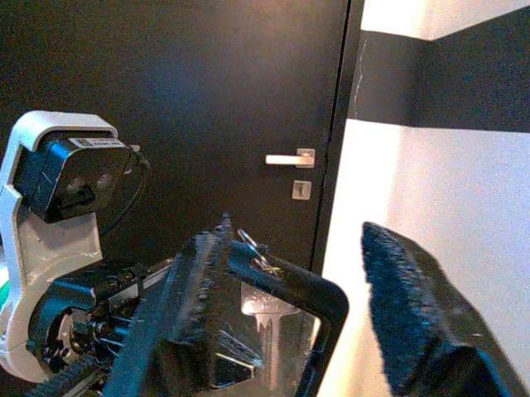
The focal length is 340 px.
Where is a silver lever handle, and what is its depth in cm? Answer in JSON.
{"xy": [304, 160], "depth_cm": 88.8}
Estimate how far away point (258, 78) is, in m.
0.847
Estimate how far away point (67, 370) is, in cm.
13.6
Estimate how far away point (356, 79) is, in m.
0.874
